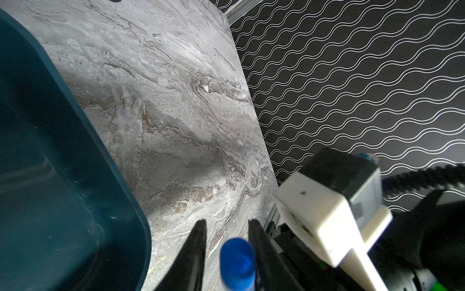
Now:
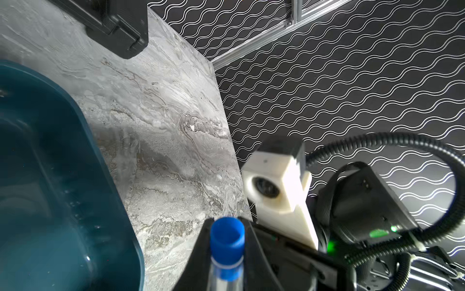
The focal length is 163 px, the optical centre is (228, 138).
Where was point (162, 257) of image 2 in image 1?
[180, 222]
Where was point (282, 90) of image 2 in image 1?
[312, 36]
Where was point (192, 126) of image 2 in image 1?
[205, 87]
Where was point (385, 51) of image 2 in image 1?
out of view
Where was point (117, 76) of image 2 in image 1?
[108, 24]
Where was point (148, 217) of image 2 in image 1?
[161, 182]
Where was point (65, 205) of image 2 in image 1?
[60, 168]
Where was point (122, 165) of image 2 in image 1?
[125, 127]
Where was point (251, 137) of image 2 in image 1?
[274, 99]
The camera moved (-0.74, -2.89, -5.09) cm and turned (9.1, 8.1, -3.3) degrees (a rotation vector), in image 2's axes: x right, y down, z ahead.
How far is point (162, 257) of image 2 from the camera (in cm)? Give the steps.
In image 1: (180, 222)
Lens distortion: small, but non-square pixels can throw off triangulation
Depth by eye ≈ 27.4 cm
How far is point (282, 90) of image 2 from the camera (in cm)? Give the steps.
In image 1: (312, 36)
Lens distortion: small, but non-square pixels can throw off triangulation
Depth by eye ≈ 69.9 cm
